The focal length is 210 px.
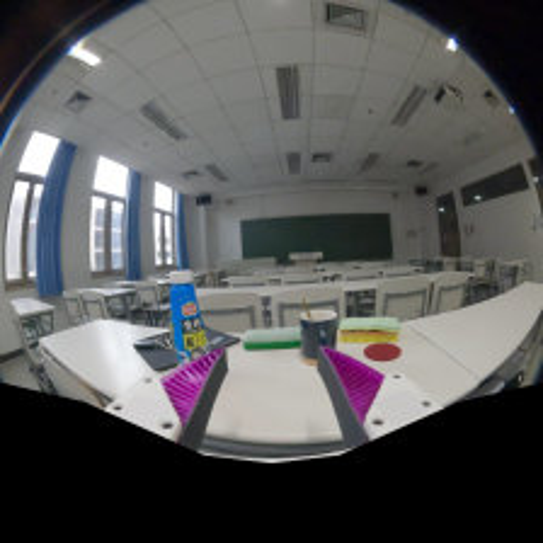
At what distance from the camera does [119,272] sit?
346.7 centimetres

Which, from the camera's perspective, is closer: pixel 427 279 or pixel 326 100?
pixel 427 279

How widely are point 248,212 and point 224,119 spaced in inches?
159.89

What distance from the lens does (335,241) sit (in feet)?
20.508

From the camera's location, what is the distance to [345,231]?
6.200 m

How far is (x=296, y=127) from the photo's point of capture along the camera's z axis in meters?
2.780

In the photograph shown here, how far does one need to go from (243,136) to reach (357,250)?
4.756 m

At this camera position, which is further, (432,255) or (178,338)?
(432,255)

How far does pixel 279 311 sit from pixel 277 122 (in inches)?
112.20

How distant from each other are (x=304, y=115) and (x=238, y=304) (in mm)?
2816

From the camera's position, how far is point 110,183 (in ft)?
9.551

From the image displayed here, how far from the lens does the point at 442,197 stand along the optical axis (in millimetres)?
4477

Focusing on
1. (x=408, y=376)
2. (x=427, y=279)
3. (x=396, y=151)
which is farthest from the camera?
(x=396, y=151)

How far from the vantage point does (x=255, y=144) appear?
3.295 metres

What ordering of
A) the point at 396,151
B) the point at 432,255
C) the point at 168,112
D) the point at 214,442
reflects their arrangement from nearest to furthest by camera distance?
the point at 214,442, the point at 168,112, the point at 396,151, the point at 432,255

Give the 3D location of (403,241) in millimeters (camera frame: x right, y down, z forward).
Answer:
(4367, -977, 6014)

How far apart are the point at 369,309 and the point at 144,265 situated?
178.65 inches

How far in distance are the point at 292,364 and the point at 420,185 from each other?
743.4 centimetres

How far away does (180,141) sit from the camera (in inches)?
109.16

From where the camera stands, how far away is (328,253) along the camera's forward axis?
6.300 metres

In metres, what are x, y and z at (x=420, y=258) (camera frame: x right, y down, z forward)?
(5.118, -0.430, 5.980)

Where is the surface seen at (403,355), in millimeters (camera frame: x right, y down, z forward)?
(280, 180, 360)

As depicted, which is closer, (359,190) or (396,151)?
(396,151)
